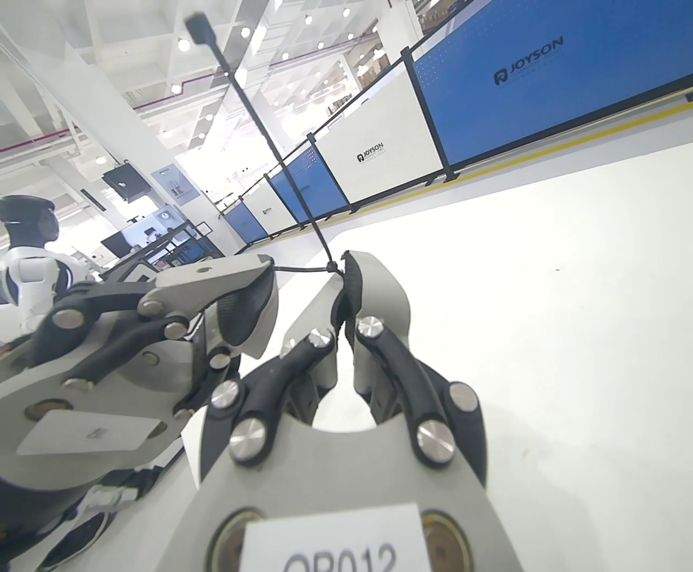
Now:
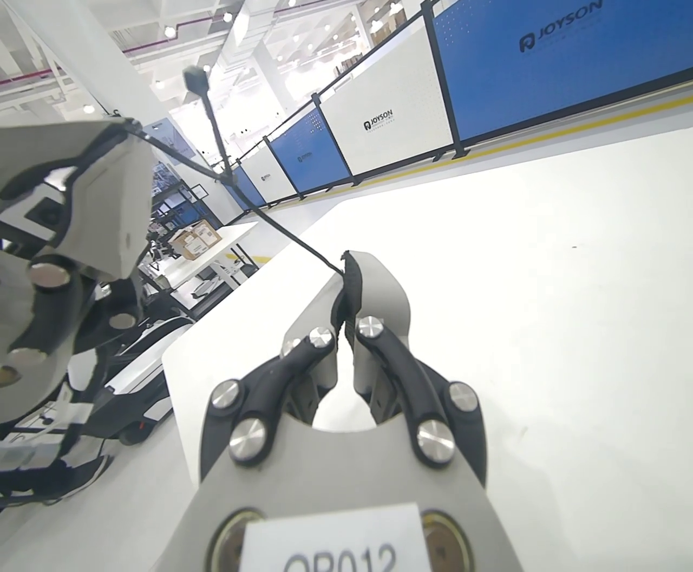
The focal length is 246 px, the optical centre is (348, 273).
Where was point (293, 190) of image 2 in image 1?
[294, 221]
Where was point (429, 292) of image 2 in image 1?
[427, 318]
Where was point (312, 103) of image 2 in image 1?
[307, 141]
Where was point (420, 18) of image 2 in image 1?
[401, 63]
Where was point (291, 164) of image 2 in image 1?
[290, 197]
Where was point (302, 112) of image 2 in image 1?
[299, 150]
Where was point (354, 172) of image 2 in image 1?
[351, 200]
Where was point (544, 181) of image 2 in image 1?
[524, 207]
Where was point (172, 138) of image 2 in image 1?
[178, 181]
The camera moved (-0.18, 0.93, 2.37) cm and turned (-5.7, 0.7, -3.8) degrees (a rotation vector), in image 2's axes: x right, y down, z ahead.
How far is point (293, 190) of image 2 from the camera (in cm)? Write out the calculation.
Match in image 1: (294, 221)
Lens distortion: small
With the camera's turn undone = (294, 221) rotated by (5.7, -0.7, 3.8) degrees = (294, 191)
Disparity in x = 294 - 293 = 1 px, too small to triangulate
Depth by eye ≈ 394.5 cm
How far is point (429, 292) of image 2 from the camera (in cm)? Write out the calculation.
Match in image 1: (427, 318)
Lens distortion: small
With the camera's turn undone = (427, 318) rotated by (5.7, -0.7, 3.8) degrees = (420, 298)
Disparity in x = 420 - 429 = -9 px, too small to triangulate
Depth by eye ≈ 27.2 cm
